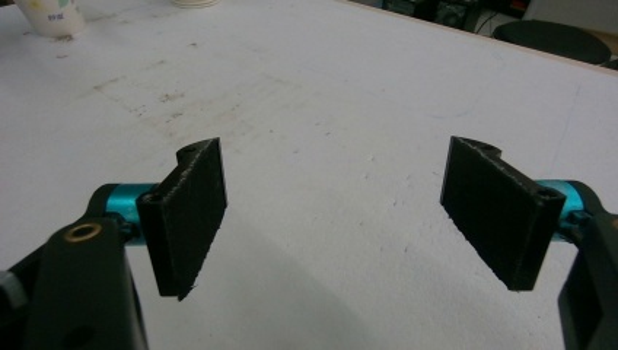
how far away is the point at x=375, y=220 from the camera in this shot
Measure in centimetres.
~19.0 centimetres
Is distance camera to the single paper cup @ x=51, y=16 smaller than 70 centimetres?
yep
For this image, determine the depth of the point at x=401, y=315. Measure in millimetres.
~151 millimetres
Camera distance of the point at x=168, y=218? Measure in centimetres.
~7.5 centimetres
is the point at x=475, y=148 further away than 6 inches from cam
nope
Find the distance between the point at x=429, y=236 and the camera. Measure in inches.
~7.2 inches
